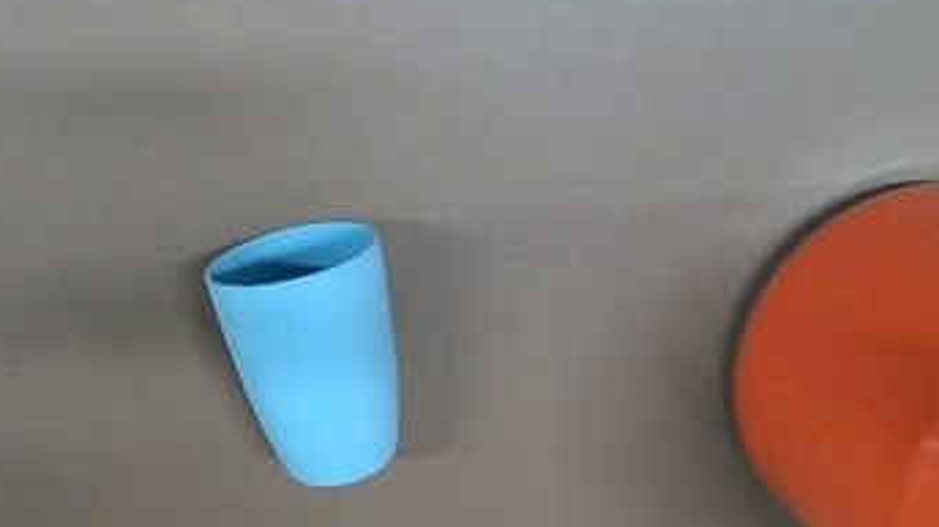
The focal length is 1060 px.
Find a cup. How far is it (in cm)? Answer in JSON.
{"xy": [307, 353], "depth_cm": 44.8}
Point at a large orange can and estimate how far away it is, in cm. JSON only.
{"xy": [929, 435], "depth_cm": 34.6}
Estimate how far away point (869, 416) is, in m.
0.382
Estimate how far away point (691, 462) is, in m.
0.522
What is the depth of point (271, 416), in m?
0.472
